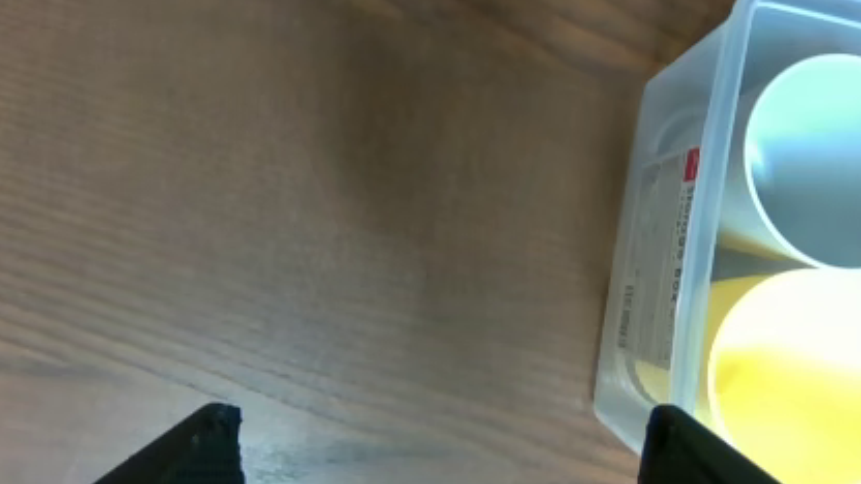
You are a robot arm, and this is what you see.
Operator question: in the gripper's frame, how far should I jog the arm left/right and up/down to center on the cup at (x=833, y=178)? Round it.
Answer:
16cm right / 3cm down
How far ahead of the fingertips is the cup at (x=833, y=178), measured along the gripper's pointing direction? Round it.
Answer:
16cm
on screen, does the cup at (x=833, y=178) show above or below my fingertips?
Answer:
above
